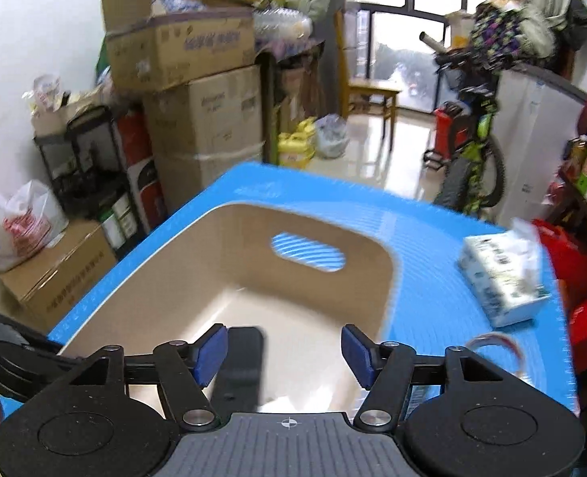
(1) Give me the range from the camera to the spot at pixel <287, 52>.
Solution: 1093 mm.
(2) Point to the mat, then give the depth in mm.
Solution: <423, 235>, 465 mm
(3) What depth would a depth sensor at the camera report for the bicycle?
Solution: 806 mm.
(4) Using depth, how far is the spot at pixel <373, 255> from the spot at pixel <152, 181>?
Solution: 1079 mm.
